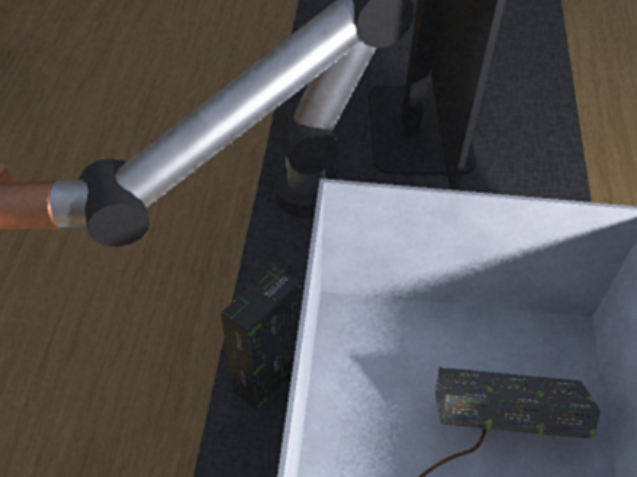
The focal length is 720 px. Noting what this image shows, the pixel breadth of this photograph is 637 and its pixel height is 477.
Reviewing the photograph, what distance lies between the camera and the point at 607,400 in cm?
91.5

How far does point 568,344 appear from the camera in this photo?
982 millimetres

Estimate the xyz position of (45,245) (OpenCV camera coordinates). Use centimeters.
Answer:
(-70.4, 2.2, 188.0)

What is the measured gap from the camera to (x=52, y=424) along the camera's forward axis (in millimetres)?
1547

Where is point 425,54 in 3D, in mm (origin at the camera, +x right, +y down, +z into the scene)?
(163, -276, 1126)

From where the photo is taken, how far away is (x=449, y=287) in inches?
39.28

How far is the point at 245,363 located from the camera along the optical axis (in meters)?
0.83

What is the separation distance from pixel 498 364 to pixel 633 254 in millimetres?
221

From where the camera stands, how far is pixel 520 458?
0.87 m

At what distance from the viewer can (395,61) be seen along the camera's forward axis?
1.40 meters

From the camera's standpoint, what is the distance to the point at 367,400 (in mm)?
919
